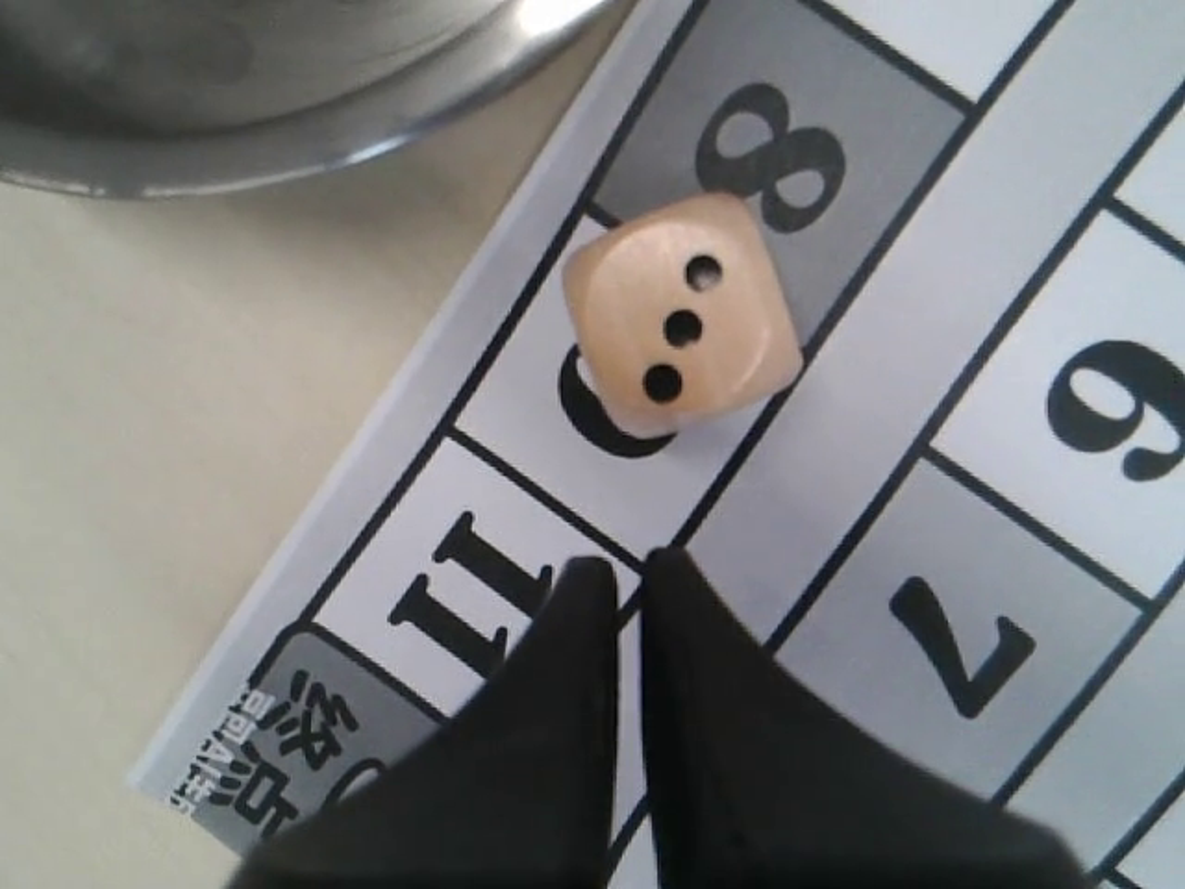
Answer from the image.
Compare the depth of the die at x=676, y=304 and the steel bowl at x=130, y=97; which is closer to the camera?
The die
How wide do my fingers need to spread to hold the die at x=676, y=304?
1.1 inches
